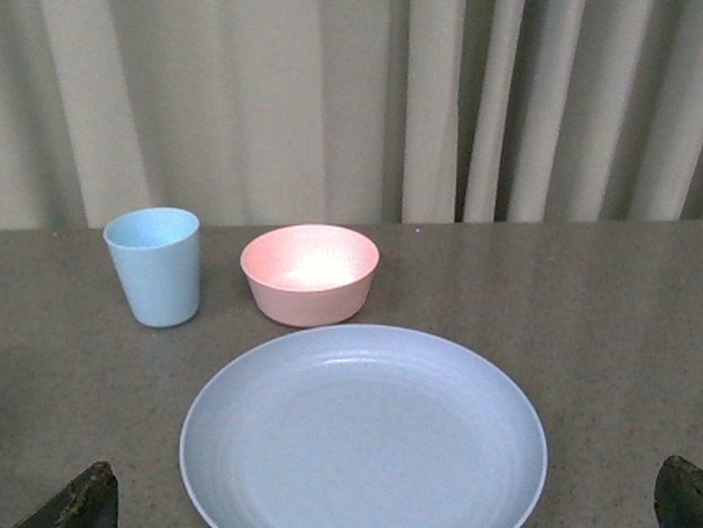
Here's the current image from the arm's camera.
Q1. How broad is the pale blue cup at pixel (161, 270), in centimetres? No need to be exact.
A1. 7 centimetres

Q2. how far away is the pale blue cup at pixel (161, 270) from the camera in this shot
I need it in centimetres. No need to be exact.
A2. 51 centimetres

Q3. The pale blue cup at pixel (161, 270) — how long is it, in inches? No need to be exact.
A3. 4 inches

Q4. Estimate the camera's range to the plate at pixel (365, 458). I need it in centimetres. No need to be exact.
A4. 41 centimetres

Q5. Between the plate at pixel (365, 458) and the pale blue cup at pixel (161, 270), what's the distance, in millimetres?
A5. 227 millimetres

